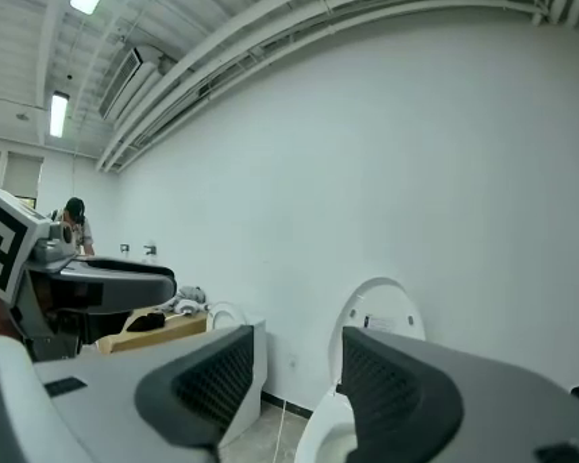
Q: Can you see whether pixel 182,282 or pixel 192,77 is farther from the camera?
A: Pixel 182,282.
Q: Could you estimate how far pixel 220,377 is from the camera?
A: 0.08 m.
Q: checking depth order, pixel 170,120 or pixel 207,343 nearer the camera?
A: Pixel 207,343.
